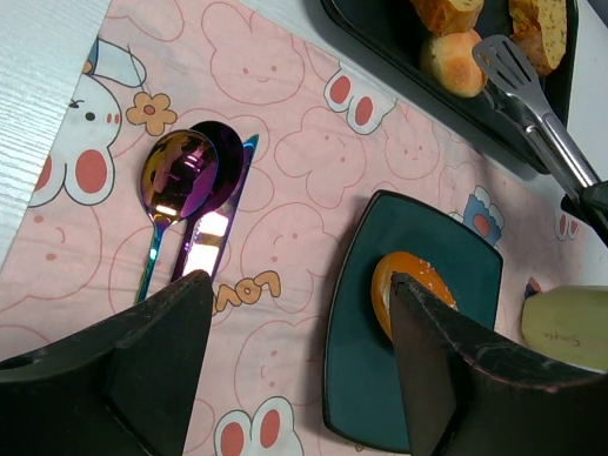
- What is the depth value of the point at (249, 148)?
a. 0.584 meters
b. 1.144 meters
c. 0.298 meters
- c.
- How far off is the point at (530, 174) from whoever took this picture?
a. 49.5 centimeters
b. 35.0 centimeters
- a.
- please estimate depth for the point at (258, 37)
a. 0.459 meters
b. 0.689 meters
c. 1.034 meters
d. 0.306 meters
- d.
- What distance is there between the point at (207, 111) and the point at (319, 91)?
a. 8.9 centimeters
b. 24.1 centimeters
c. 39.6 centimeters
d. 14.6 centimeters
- a.
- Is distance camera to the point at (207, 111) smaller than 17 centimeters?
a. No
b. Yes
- a.
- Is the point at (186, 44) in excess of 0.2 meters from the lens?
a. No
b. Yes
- b.
